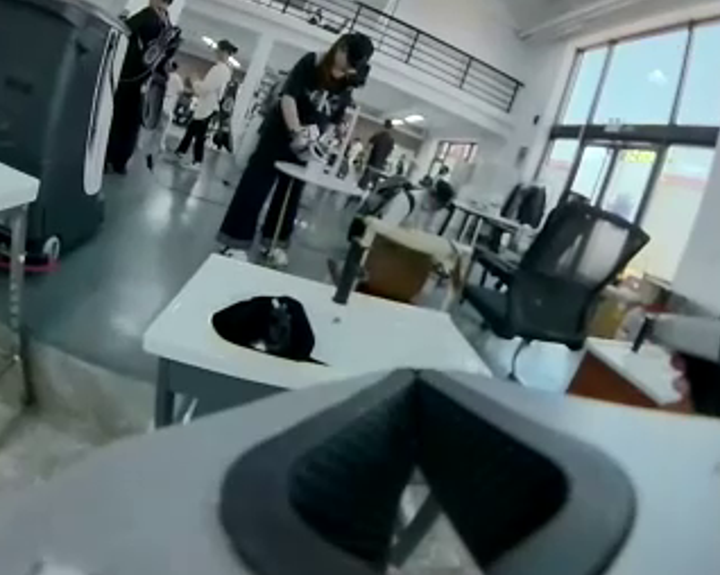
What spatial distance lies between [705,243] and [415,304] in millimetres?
3437

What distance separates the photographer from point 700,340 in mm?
189

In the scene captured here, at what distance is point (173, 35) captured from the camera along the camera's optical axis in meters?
2.105

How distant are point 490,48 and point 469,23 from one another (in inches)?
26.06

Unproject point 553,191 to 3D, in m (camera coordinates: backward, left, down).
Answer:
(-5.156, -3.336, -1.555)

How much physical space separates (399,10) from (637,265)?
5.986 metres

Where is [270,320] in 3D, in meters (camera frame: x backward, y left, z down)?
(-0.624, 0.160, 0.061)

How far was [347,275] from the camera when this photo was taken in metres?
0.906

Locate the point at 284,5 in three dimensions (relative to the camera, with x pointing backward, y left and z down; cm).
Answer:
(-467.4, 150.0, -481.2)

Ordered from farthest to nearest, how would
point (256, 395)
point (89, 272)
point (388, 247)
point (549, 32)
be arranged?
point (549, 32), point (89, 272), point (388, 247), point (256, 395)

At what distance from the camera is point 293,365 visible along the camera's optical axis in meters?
0.644

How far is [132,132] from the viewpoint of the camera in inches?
95.52

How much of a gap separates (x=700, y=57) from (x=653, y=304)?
3434 millimetres

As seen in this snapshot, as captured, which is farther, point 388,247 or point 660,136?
point 660,136

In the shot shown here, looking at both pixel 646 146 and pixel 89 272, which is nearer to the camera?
pixel 89 272

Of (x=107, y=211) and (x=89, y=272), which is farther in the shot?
(x=107, y=211)

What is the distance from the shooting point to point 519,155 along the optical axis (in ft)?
18.643

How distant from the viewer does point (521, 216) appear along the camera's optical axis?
5.114m

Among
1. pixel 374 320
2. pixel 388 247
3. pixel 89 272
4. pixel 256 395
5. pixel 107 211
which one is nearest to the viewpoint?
pixel 256 395

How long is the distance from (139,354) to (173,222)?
4.223 ft

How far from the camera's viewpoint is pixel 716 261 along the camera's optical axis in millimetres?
2316

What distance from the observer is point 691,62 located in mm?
2629

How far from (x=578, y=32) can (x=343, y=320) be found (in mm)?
6877
